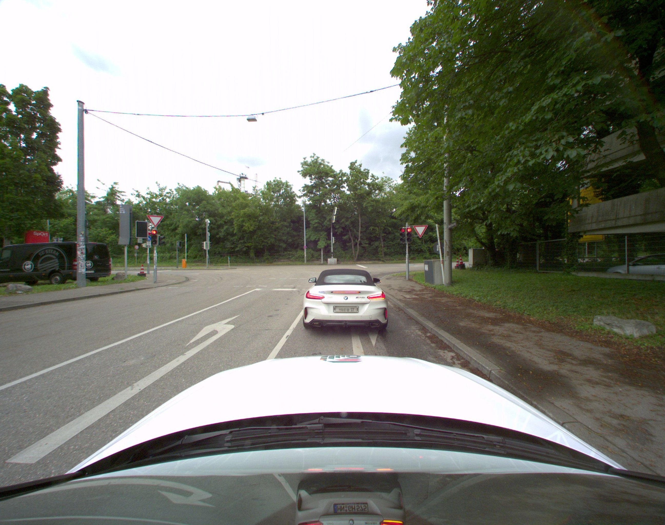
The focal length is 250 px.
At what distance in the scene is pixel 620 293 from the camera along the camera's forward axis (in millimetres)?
6696

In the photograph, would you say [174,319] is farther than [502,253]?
No

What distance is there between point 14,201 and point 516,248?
1316 inches

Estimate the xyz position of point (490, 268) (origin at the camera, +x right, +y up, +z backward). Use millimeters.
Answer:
(11153, -544, -18033)

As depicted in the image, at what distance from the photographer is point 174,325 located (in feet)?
19.2

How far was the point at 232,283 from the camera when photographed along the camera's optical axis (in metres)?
15.3

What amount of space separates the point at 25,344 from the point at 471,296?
11233 mm

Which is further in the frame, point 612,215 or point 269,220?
point 269,220

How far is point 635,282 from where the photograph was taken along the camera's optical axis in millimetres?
8787

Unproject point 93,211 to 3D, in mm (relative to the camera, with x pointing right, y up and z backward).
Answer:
(-43282, 8634, -44139)

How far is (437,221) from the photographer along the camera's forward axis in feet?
136

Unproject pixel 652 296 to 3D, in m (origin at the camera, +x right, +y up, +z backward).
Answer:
(7.85, -0.88, -6.20)

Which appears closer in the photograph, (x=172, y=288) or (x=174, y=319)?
(x=174, y=319)

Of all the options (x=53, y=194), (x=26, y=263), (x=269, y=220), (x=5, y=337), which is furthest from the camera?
(x=269, y=220)

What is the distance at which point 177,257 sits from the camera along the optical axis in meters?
41.7

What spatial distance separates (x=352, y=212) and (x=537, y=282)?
32.6m

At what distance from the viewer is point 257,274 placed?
71.5 ft

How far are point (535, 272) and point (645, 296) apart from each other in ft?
31.7

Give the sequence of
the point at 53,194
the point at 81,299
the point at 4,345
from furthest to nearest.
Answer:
the point at 53,194 > the point at 81,299 > the point at 4,345

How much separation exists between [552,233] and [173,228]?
51.1 meters

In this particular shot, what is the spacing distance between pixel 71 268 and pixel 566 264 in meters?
26.2

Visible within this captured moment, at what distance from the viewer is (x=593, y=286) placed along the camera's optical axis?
8.08 m

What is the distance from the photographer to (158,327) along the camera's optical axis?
18.5ft
